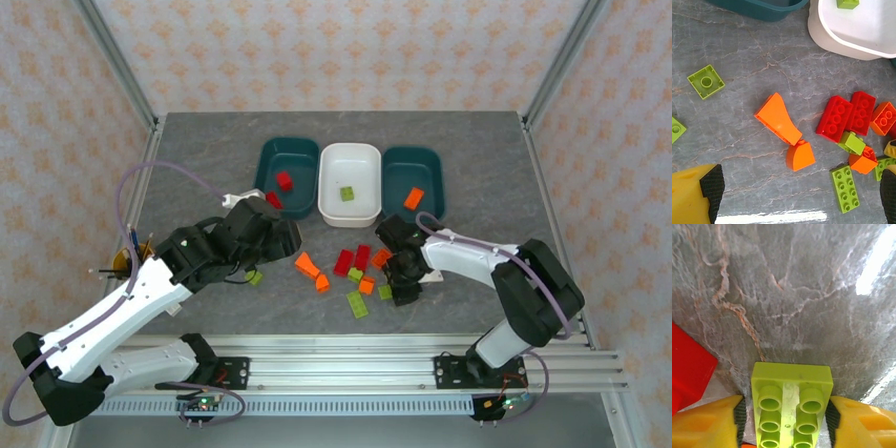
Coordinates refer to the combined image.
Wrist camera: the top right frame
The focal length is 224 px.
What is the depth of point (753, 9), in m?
0.279
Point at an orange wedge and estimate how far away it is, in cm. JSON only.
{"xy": [775, 119], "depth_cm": 28.5}
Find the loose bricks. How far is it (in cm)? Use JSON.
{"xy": [859, 132], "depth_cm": 33.9}
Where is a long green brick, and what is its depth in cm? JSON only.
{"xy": [844, 188], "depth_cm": 32.9}
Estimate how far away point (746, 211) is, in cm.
28.8
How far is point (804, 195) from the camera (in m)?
0.319
